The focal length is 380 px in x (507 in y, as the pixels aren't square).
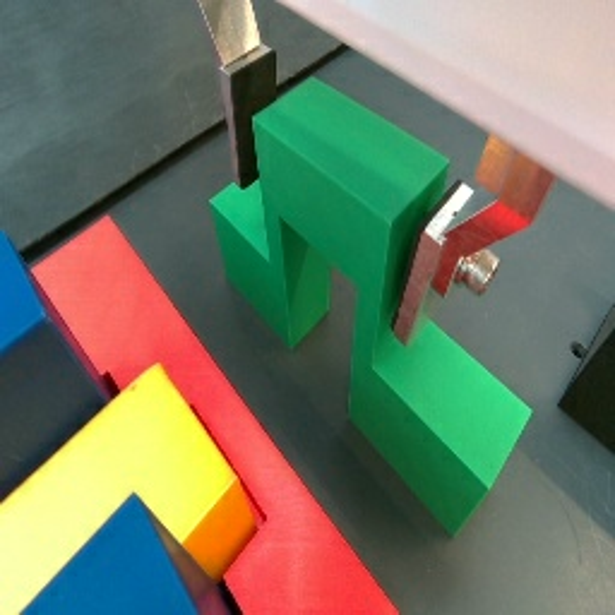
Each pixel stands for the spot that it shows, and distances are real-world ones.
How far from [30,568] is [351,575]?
7.8 cm

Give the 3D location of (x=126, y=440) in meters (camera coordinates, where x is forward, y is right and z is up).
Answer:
(0.096, -0.045, -0.025)

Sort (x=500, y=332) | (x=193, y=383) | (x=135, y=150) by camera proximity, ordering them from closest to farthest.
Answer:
(x=193, y=383) < (x=500, y=332) < (x=135, y=150)

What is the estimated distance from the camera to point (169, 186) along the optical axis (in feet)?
0.92

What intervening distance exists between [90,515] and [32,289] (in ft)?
0.14

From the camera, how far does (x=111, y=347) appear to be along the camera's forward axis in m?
0.14

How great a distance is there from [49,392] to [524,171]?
0.12m

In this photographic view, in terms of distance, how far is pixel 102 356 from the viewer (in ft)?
0.47

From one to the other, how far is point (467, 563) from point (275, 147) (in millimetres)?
143

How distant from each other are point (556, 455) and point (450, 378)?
0.07 m

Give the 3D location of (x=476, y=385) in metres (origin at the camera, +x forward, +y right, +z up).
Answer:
(0.140, 0.066, -0.021)

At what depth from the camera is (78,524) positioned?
86mm

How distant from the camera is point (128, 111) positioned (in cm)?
26.9

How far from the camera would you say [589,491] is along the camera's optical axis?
162mm

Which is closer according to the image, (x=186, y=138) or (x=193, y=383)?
(x=193, y=383)

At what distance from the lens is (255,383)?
19.6cm

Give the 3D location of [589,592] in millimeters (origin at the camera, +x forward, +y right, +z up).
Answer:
(145, 112, -82)

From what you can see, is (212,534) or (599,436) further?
(599,436)

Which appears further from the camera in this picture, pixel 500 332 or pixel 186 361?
pixel 500 332

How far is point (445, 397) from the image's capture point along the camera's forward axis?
138 mm

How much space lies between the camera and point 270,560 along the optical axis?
106 mm

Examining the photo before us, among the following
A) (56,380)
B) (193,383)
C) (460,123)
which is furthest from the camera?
(460,123)

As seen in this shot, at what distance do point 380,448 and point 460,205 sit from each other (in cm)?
9.6
